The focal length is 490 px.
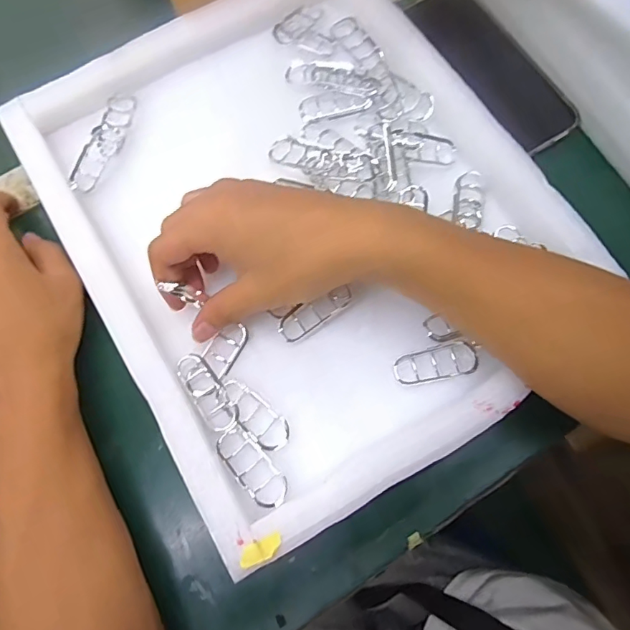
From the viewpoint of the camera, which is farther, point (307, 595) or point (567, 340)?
point (307, 595)

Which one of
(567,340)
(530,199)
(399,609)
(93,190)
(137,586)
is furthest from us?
(399,609)

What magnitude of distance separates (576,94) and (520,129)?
2.34 inches

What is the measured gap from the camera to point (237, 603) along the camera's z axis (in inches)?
11.31

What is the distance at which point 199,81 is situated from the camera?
1.217ft

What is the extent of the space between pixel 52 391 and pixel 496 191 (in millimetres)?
311

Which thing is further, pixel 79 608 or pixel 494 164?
pixel 494 164

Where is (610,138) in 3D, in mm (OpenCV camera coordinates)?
(212, -127, 346)

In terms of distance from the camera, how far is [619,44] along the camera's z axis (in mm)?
308

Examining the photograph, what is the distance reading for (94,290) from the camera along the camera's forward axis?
0.995 feet

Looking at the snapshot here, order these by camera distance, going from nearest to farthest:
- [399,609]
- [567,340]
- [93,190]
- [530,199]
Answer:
[567,340]
[530,199]
[93,190]
[399,609]

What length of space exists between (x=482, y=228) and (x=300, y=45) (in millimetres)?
196

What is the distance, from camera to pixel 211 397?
30.0 centimetres

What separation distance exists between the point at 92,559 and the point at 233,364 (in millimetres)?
129

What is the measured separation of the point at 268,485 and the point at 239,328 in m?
0.098

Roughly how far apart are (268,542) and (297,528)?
0.017m

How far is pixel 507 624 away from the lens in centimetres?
42.8

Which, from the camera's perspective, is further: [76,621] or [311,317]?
[311,317]

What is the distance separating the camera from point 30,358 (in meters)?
0.295

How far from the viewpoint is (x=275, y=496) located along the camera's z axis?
0.916ft

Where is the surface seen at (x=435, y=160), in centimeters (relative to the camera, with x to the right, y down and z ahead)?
(8.4, -10.8, 33.9)

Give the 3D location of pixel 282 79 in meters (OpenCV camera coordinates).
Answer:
(-0.024, -0.176, 0.364)

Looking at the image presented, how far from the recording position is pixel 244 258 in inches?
10.23
